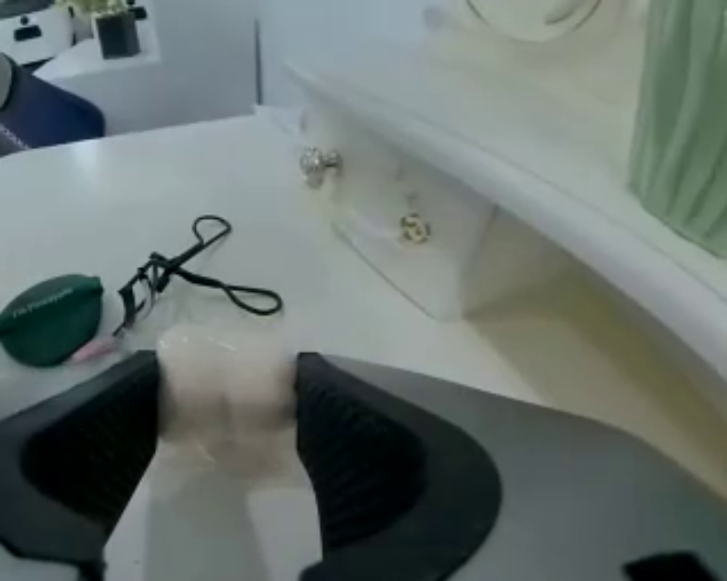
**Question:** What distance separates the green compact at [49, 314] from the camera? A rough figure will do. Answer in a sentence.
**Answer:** I'd estimate 0.11 m.

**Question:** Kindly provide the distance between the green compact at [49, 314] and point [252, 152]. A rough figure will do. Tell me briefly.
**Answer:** About 0.21 m.

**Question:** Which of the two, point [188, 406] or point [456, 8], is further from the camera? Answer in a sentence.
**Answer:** I'd go with point [456, 8].

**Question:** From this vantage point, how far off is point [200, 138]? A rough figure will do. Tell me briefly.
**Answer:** About 0.28 m.

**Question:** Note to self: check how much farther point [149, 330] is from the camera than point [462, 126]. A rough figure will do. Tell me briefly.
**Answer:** By about 0.03 m.

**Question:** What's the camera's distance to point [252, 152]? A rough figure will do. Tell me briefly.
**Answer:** About 0.27 m.

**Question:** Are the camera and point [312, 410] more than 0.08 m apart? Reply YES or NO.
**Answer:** YES

